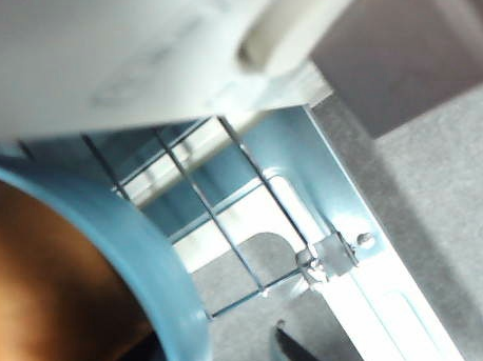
- Still short of the door hinge at x=330, y=255 after the jaws advance 2.1 centimetres straight ahead? Answer yes or no.
- yes
- vertical offset, wrist-cam image, gripper line to the door hinge at x=330, y=255
- up: 0.5 centimetres
- How far must I translate sideways so my jaws align with the door hinge at x=330, y=255?
- right: 4.1 centimetres
- Left of the end effector or right of it, where's the orange-brown potato at x=15, y=302?
- left
- Which direction, left or right, aligns the end effector with the blue bowl at x=162, y=302?
- left
- In the gripper's own coordinates, how far up or down is the blue bowl at x=162, y=302 from its approach axis?
- up: 2.3 centimetres
